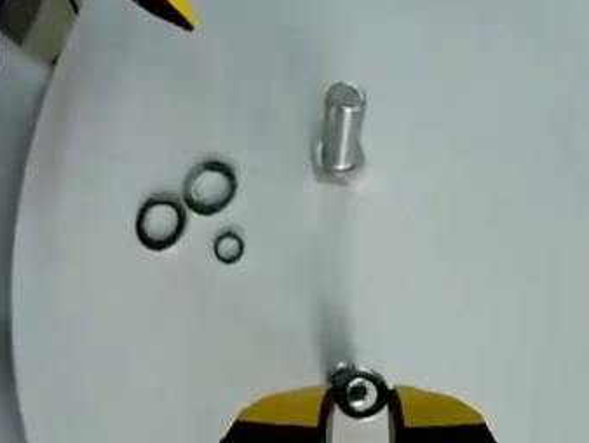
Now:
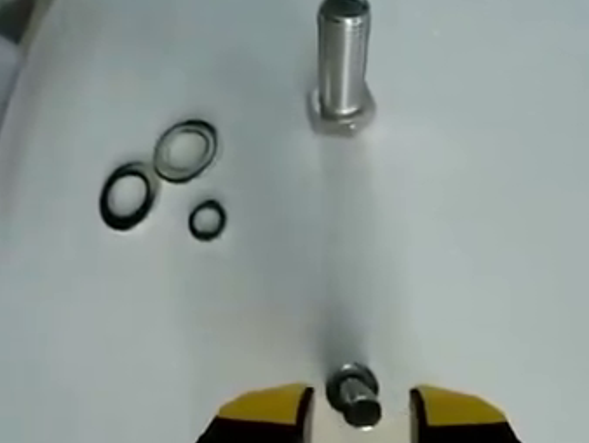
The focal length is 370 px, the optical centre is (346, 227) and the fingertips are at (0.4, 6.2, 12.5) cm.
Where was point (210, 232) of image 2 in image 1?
[231, 257]
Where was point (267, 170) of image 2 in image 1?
[278, 209]
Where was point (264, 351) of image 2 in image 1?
[272, 355]
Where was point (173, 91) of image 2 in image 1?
[199, 131]
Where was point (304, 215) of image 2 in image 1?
[306, 248]
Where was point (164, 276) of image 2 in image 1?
[190, 294]
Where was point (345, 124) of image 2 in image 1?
[342, 177]
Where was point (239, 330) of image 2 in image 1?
[253, 337]
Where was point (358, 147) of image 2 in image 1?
[352, 194]
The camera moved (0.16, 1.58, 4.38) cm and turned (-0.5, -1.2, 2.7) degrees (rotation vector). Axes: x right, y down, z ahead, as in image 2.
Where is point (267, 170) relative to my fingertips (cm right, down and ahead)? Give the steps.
In image 1: (278, 209)
Lens distortion: small
Without the rotation = (278, 209) rotated by (0.5, 1.2, -2.7) degrees = (285, 209)
Shift in y = 209 − 170 = 39 px
Pixels from centre = 209 − 227 = -18 px
Depth = (focal length × move down − pixels from centre × move ahead) ÷ shift = (370 × 1.58 − (-18) × 4.38) ÷ 39 = (584.6 − (-78.84)) ÷ 39 = 663.44 ÷ 39 = 17.0 cm
Right of the camera = (x − centre x) × depth ÷ focal length = (267 − 346) × 17.0 ÷ 370 = -3.6 cm
Down from the camera = (y − centre y) × depth ÷ focal length = (170 − 227) × 17.0 ÷ 370 = -2.6 cm
Offset = (right, down, depth) − fingertips = (-3.6, -2.6, 17.0) − (0.4, 6.2, 12.5) = (-4.0, -8.8, 4.5) cm
Is that point where the fingertips would close? no
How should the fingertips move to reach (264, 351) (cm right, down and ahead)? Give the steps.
In image 1: (272, 355)
Lens distortion: small
Without the rotation = (272, 355) rotated by (0.5, 1.2, -2.7) degrees = (286, 354)
Shift in x = 286 − 264 = 22 px
Pixels from centre = 286 − 346 = -60 px
Depth = (focal length × move right − pixels from centre × move ahead) ÷ shift = (370 × 0.16 − (-60) × 4.38) ÷ 22 = (59.2 − (-262.8)) ÷ 22 = 322 ÷ 22 = 14.6 cm
Right of the camera ≈ -3.5 cm
Down from the camera ≈ 5.2 cm
Offset = (right, down, depth) − fingertips = (-3.5, 5.2, 14.6) − (0.4, 6.2, 12.5) = (-3.9, -1.0, 2.1) cm
Is that point where the fingertips would close? no
